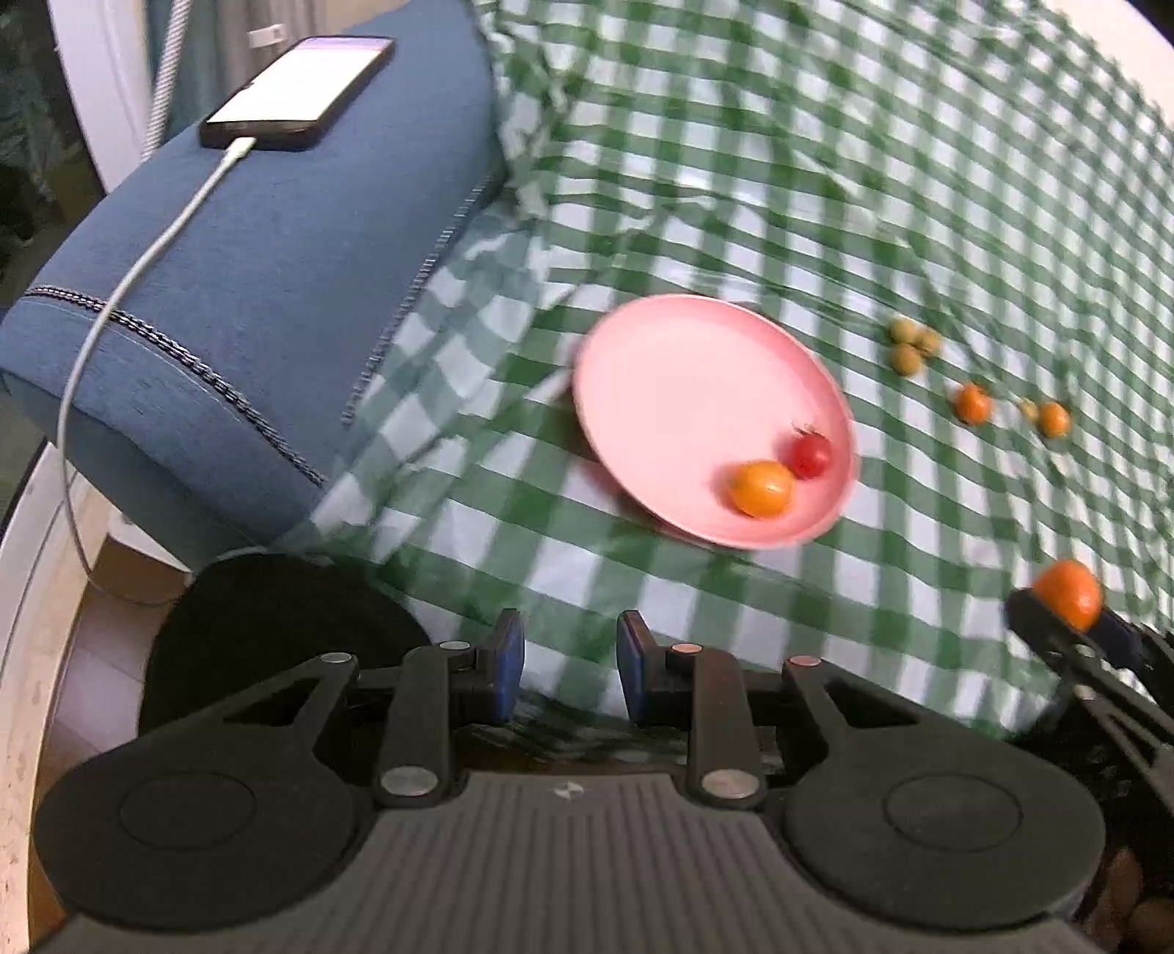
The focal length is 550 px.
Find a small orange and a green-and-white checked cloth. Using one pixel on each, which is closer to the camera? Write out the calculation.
Small orange: at (760, 485), depth ~ 30.2 cm
Green-and-white checked cloth: at (829, 166), depth ~ 46.4 cm
Compare the depths: 30.2 < 46.4
Closer: small orange
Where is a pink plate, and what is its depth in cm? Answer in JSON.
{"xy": [690, 389], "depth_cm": 36.0}
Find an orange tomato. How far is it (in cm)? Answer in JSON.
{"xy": [972, 402], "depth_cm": 38.8}
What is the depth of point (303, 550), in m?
0.240
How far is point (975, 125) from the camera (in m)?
0.414
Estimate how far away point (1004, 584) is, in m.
0.317
